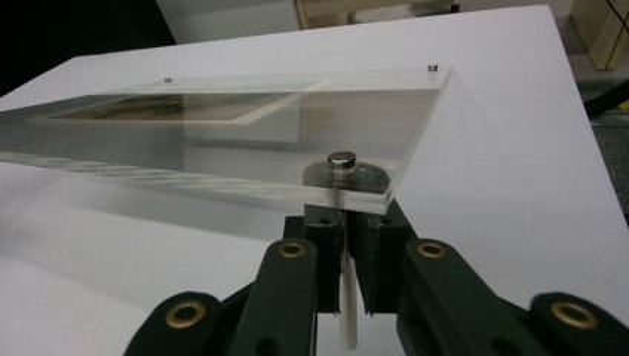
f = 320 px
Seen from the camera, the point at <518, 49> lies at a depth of 0.277 m.
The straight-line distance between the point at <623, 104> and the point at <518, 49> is 1.201 m.
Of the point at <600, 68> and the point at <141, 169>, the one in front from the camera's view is the point at <141, 169>.
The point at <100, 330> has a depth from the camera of 0.167 m.
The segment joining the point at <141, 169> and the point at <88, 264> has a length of 0.147 m.
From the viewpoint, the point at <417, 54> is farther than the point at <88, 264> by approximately 0.106 m.
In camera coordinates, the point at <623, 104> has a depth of 1.089 m.
